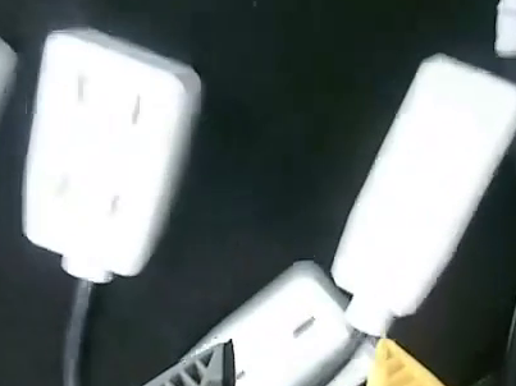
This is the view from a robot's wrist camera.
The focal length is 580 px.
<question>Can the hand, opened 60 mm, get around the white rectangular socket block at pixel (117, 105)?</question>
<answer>Yep</answer>
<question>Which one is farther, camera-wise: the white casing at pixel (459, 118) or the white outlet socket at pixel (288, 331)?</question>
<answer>The white outlet socket</answer>
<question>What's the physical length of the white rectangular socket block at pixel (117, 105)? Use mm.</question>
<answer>58 mm</answer>
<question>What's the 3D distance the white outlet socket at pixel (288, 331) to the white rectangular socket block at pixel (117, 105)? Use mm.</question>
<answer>71 mm</answer>
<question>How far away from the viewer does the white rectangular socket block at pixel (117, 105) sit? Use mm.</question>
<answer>136 mm</answer>
